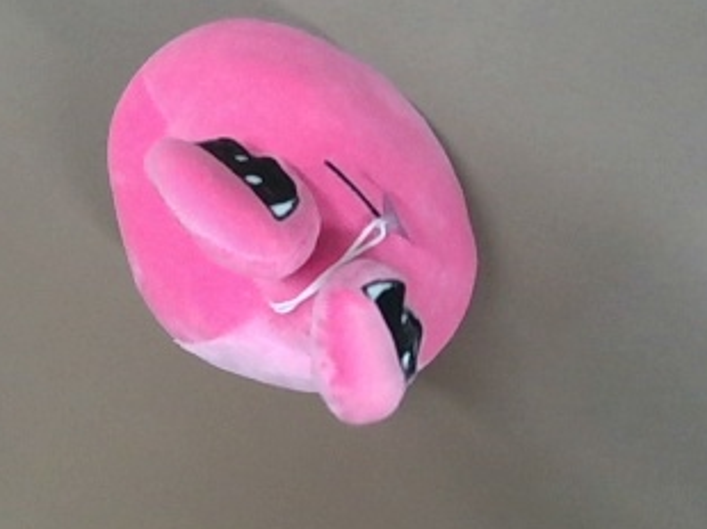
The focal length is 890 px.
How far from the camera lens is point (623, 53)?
0.424 metres

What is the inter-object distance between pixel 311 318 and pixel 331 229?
33 millimetres

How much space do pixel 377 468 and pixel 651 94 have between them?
0.247 metres

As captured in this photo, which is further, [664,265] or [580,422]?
[580,422]

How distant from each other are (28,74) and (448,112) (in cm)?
21.9

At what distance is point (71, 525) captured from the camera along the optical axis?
0.537 metres

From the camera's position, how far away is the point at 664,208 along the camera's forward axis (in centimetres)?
44.2

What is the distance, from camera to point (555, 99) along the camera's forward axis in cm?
43.4

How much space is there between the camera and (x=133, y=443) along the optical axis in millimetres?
516

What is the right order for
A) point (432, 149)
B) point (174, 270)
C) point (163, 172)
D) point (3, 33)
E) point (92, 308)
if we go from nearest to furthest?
point (163, 172), point (174, 270), point (432, 149), point (3, 33), point (92, 308)

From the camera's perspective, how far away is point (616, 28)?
422 millimetres

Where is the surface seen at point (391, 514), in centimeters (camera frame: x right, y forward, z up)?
(2.2, 50.7, -14.5)

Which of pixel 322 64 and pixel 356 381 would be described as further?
pixel 322 64

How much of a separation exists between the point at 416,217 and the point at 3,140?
9.75 inches

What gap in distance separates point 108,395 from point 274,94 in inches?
9.60

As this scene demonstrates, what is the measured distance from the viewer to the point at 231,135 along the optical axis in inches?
13.04

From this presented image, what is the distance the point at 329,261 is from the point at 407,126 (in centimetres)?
8.7

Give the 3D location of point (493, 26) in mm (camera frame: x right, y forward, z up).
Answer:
(67, 428, 114)

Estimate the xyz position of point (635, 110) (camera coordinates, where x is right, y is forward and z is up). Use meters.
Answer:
(0.136, 0.431, 0.074)

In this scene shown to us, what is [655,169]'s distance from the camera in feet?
1.435

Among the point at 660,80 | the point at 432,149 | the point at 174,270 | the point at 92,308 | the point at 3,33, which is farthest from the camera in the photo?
the point at 92,308

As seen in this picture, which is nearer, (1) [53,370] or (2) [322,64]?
(2) [322,64]

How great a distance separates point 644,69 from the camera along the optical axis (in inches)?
16.74
